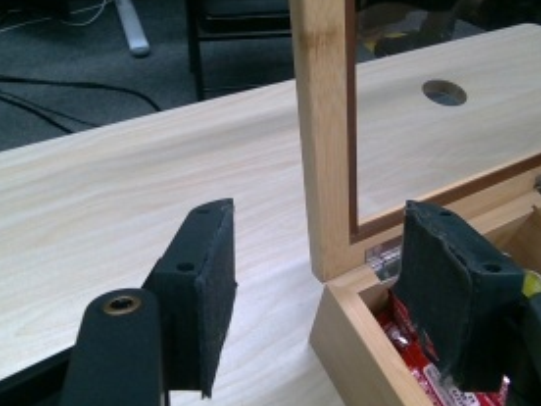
Of the spot at (x=430, y=73) and the spot at (x=279, y=136), the camera is farther from the spot at (x=279, y=136).
Measured from the camera, the spot at (x=2, y=97) is 141.3 cm away.
The actual distance between the spot at (x=53, y=130) and the spot at (x=430, y=73) is close to 134.8 cm.
A string stretched from the spot at (x=240, y=155) to the spot at (x=393, y=277) would measure 20.2 cm.
